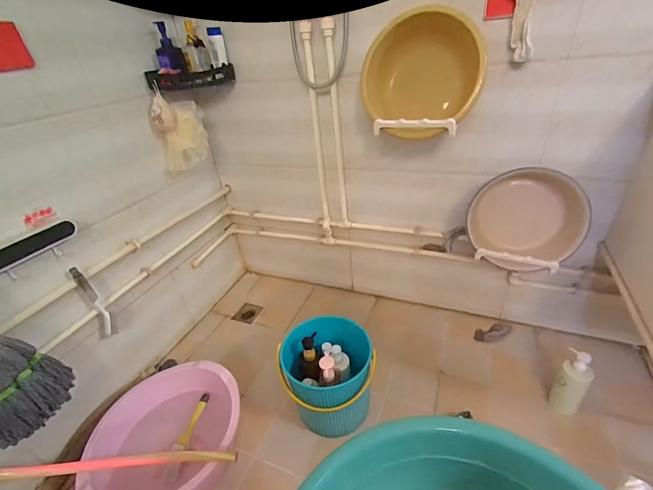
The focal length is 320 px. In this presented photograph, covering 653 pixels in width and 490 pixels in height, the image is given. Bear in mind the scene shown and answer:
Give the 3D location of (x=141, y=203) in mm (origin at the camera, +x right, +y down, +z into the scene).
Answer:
(-622, -140, 1084)

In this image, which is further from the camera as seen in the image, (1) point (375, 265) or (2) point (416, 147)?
(1) point (375, 265)

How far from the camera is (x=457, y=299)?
48.40 inches

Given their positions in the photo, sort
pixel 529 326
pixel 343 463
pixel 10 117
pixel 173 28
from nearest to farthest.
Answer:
pixel 343 463 → pixel 10 117 → pixel 173 28 → pixel 529 326

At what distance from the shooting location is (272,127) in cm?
119.5

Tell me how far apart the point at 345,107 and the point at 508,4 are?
1.573 ft

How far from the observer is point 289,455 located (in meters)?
0.97

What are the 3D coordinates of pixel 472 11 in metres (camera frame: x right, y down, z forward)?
(0.363, -0.580, 0.800)

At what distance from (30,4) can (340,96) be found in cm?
79.6

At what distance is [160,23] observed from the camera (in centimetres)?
103.9

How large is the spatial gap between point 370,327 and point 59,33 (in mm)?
1312

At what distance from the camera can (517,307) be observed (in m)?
1.20

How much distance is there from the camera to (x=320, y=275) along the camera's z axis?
1.50 m

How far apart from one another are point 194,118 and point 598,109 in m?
1.19

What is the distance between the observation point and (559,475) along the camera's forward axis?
0.38 metres

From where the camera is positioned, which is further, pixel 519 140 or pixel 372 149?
pixel 372 149

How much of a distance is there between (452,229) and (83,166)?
1.15 metres

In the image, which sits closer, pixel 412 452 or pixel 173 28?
pixel 412 452

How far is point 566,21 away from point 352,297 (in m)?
1.12

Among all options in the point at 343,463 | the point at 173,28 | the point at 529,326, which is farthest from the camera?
the point at 529,326

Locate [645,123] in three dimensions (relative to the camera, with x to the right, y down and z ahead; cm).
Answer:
(77.2, -29.5, 78.0)

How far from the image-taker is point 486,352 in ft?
3.70

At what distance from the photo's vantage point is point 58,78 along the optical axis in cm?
83.7
